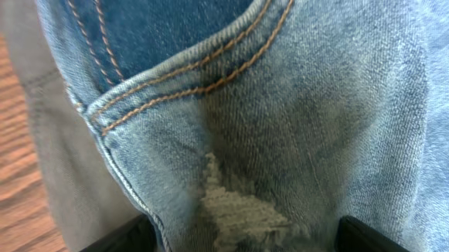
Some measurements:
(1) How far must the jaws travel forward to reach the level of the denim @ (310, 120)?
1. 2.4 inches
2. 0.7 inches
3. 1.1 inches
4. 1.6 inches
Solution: 2
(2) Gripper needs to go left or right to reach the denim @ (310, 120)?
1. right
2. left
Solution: 1
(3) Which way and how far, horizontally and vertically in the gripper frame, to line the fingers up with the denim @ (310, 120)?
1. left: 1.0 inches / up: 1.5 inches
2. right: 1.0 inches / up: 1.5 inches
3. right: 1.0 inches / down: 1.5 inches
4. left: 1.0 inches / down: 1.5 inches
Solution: 2
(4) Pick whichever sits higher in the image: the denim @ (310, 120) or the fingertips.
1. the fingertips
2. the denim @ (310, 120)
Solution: 2
